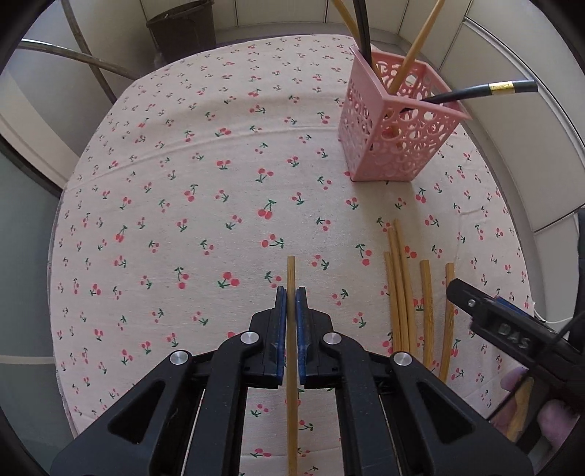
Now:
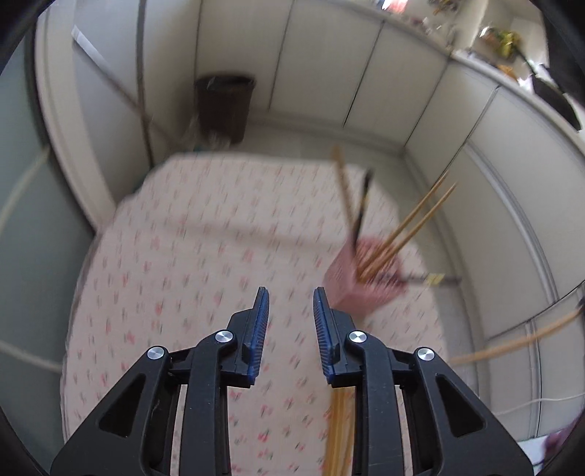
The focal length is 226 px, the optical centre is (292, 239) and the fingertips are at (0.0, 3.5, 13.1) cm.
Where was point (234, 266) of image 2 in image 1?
[208, 149]
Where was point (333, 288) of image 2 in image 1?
[355, 139]
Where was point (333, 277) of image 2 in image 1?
[353, 123]
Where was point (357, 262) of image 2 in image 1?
[383, 81]
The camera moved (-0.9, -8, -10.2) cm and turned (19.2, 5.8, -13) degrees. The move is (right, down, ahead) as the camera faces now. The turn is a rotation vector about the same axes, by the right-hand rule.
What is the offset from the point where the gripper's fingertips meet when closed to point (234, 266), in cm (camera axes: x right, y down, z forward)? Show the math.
Same point in image 1: (208, 149)
Lens distortion: too large to triangulate
Depth by eye ≈ 32.3 cm
Right of the camera ≈ -8.5 cm
Down from the camera ≈ 4.0 cm
Offset = (right, down, depth) - fingertips = (-8.5, 4.0, 32.3) - (0.0, 3.5, 13.1) = (-8.5, 0.5, 19.2) cm
Between the fingers? no
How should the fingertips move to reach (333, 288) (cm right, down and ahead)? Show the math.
Same point in image 1: (355, 139)
Lens distortion: too large to triangulate
Depth by eye ≈ 29.1 cm
Right of the camera ≈ 5.4 cm
Down from the camera ≈ 6.6 cm
Offset = (right, down, depth) - fingertips = (5.4, 6.6, 29.1) - (0.0, 3.5, 13.1) = (5.4, 3.1, 16.0) cm
Between the fingers? no
